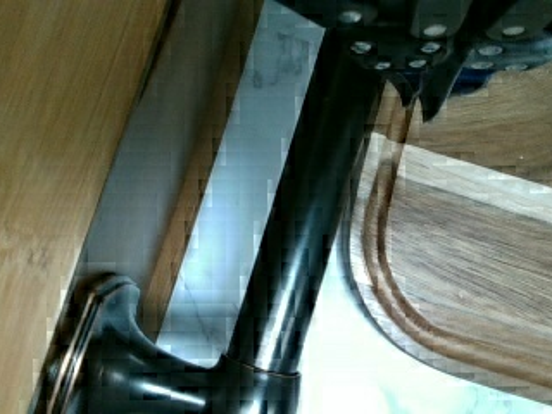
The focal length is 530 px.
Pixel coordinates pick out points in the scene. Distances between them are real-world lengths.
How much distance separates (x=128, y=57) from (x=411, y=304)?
6.26 inches

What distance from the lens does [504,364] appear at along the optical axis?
0.22 meters

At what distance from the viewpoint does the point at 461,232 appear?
0.22 meters

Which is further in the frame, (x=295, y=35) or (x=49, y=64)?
(x=295, y=35)

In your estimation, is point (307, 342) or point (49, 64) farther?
point (307, 342)

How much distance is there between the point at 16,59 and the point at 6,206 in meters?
0.03

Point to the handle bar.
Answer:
(307, 216)

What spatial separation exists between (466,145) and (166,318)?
148mm

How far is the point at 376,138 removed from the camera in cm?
22.7

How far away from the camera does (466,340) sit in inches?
8.71

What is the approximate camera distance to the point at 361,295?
0.22 metres

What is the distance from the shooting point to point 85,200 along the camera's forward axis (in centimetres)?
10.8

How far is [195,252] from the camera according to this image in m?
0.23

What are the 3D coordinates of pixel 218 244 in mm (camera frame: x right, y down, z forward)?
(-25, 16, 230)

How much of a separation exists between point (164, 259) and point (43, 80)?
0.397ft

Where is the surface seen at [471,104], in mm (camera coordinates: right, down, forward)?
(85, -45, 227)

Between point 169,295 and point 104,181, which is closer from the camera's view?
point 104,181

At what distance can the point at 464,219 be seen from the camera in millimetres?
225
